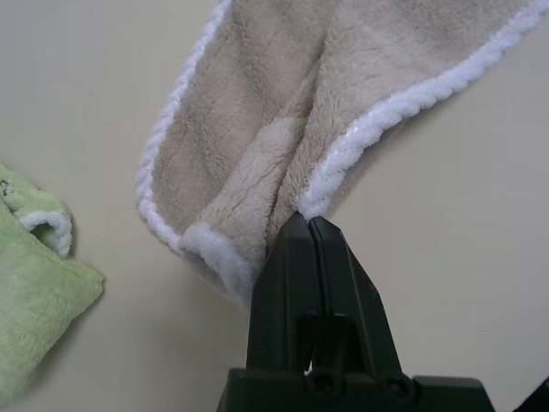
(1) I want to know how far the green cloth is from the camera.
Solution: 17.7 centimetres
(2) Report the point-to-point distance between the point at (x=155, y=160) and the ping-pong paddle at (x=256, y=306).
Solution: not visible
